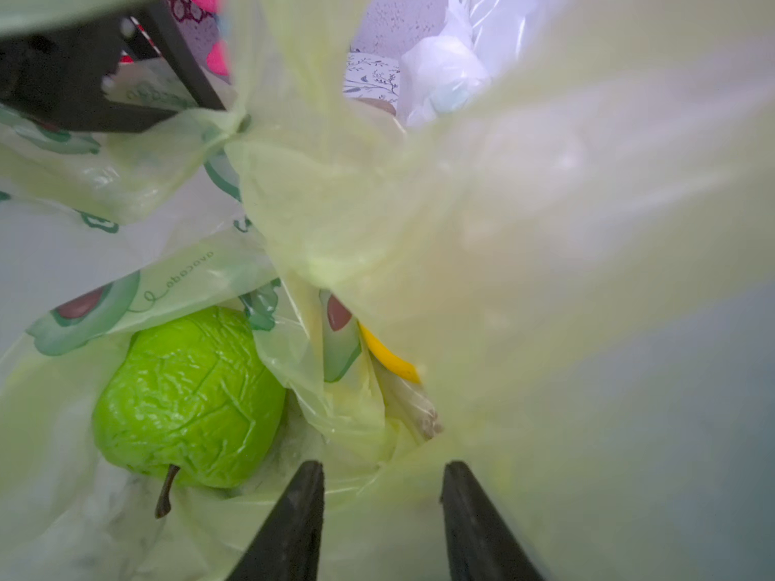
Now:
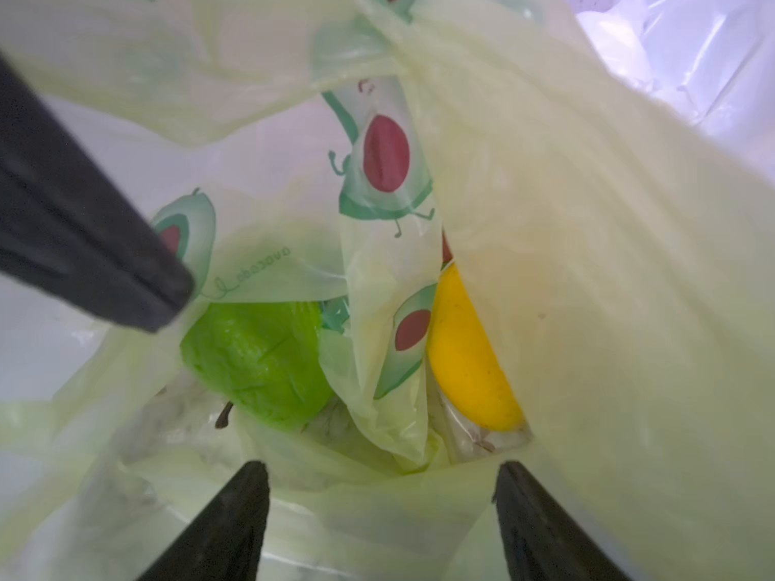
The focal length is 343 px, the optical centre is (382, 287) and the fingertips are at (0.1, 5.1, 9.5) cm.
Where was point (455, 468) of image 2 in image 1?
[422, 447]
